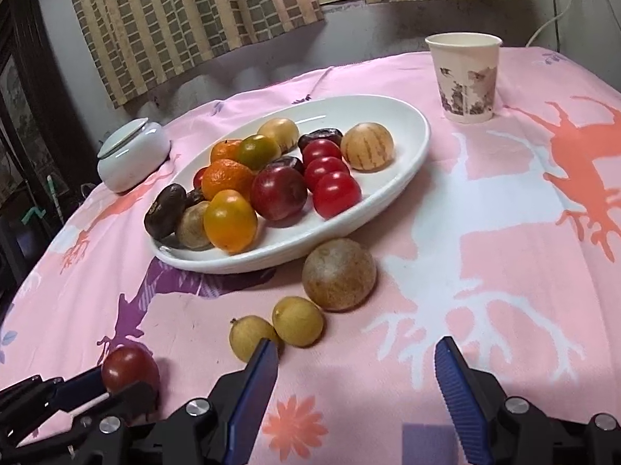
From the camera's view, which way should the paper cup be slid if it is meant to get closer to the brown fruit at (340, 271) sideways: left or right?
left
A list of the two items meant to run from right to left was accidentally written left to right. Which item heads that mistaken list, the brown fruit at (340, 271) or the paper cup?
the brown fruit
Which of the paper cup or the brown fruit at (340, 271) has the larger y coordinate if y increases upward in the image?
the paper cup
